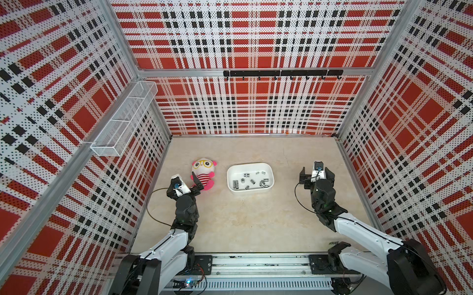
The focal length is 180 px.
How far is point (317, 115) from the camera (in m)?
1.17
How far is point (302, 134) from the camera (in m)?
1.29
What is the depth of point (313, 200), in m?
0.68
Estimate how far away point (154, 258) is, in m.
0.45
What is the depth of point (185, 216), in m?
0.62
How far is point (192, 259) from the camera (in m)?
0.67
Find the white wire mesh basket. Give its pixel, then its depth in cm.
(113, 141), 69.5 cm
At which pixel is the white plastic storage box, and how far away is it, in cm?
(241, 177), 102.8 cm
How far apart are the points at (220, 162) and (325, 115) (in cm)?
74.2
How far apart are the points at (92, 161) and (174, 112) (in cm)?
57.1
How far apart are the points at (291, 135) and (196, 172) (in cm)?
70.4
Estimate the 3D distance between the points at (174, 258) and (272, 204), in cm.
50.3
